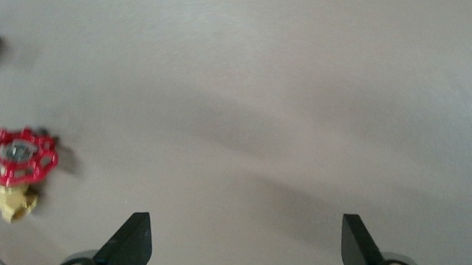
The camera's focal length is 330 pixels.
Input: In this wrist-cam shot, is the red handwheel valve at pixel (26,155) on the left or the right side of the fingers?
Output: left
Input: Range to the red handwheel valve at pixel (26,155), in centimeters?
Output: 24.1
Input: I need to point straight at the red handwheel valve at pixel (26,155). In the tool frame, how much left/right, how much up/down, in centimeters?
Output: left: 17.0 and up: 2.0
